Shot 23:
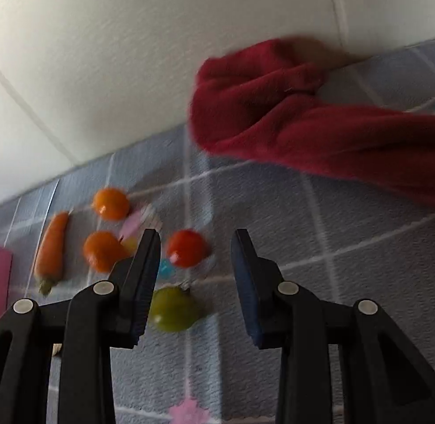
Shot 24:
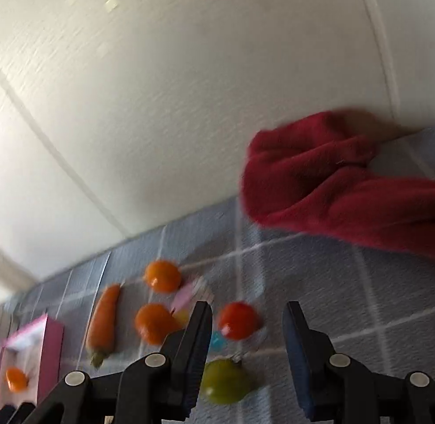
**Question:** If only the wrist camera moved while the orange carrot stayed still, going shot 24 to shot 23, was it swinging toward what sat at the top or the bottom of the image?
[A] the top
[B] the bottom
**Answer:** B

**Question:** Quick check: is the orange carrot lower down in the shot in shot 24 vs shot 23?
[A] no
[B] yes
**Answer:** B

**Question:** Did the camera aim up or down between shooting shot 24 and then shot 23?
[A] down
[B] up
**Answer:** A

